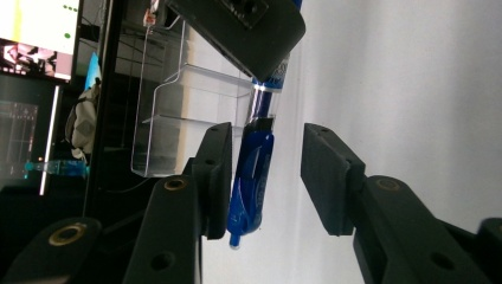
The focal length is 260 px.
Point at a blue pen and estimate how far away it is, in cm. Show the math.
Position in the image: (257, 146)
Edges: (241, 149), (271, 154)
Size in the image = sqrt((271 - 241)**2 + (154 - 149)**2) = 30 px
True size ~ 1.2 cm
Depth = focal length * true size / size in the image = 260 * 1.2 / 30 = 10.4 cm
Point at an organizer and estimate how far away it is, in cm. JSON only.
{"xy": [195, 97], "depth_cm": 20.2}
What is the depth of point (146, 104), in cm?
23.7
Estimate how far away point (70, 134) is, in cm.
107.0
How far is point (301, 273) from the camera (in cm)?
18.4
